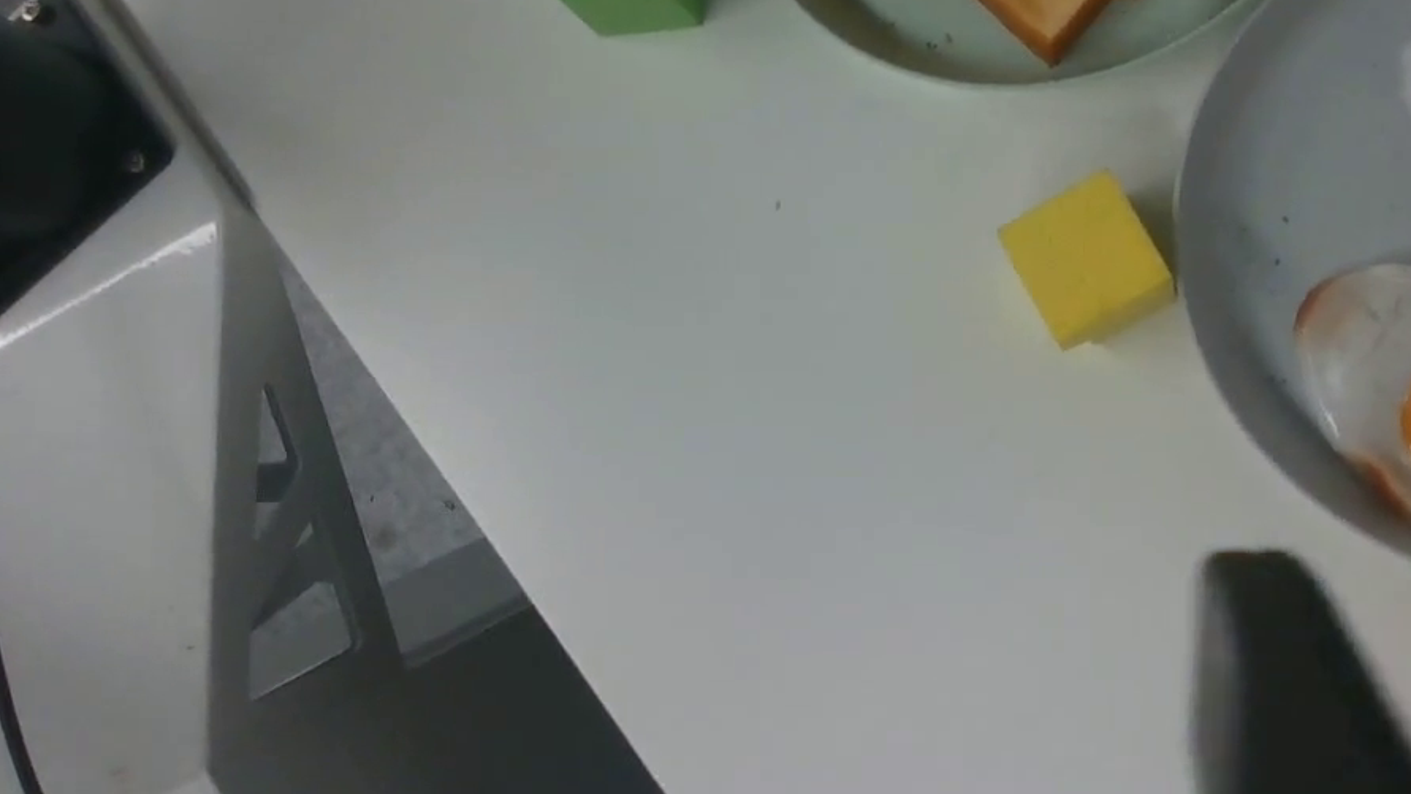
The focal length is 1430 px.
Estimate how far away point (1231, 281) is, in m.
0.403
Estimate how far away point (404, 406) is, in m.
0.459
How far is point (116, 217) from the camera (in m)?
0.482
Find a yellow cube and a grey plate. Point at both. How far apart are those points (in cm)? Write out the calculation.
Yellow cube: pixel (1079, 244), depth ~ 38.4 cm
Grey plate: pixel (1312, 194), depth ~ 40.4 cm
Difference in the image plane ~ 7.0 cm
Depth difference = 40.4 - 38.4 = 2.0 cm
Straight-line distance = sqrt(difference in the image plane**2 + depth difference**2) = sqrt(7.0**2 + 2.0**2) = 7.3 cm
